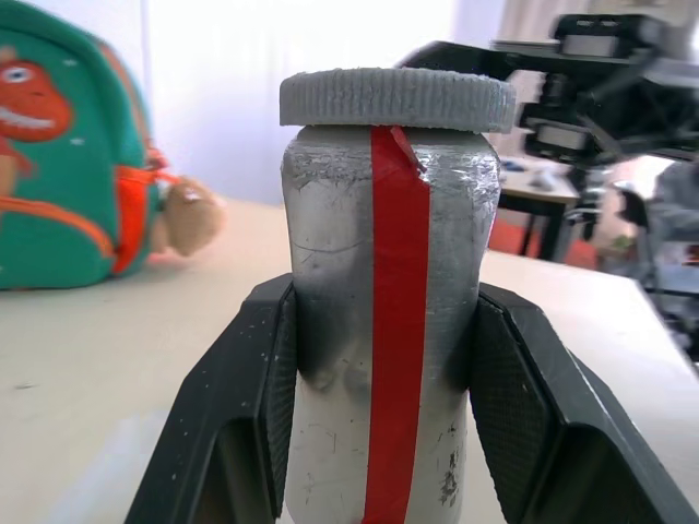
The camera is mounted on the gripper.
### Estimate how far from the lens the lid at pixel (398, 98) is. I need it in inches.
2.8 in.

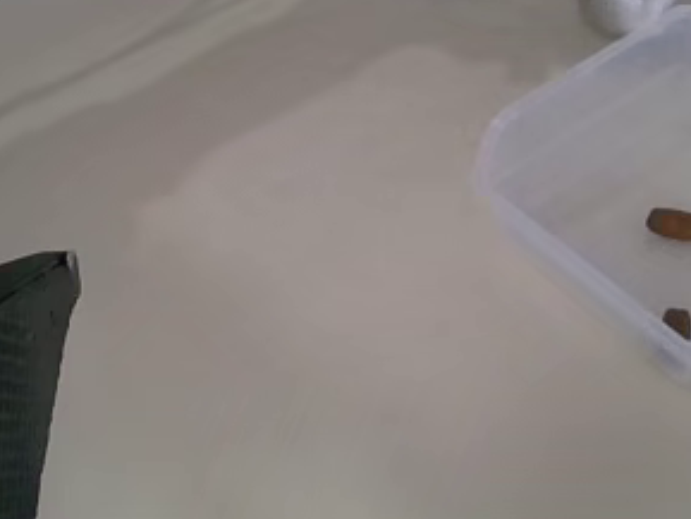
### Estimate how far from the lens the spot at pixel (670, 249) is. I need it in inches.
12.7 in.

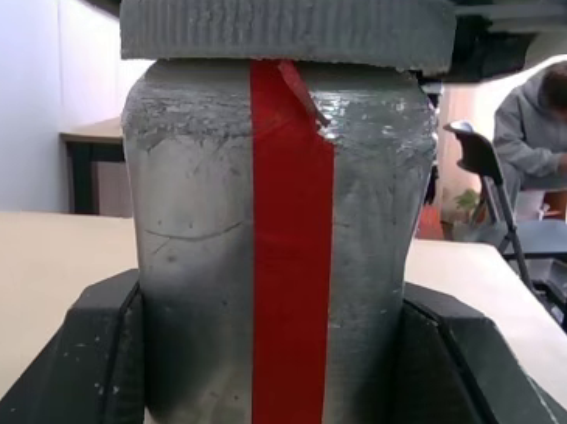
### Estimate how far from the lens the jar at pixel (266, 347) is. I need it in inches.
3.0 in.

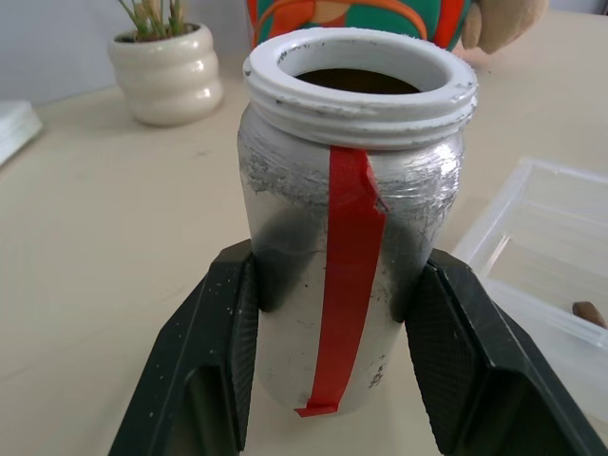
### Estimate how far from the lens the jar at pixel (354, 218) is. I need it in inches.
2.5 in.

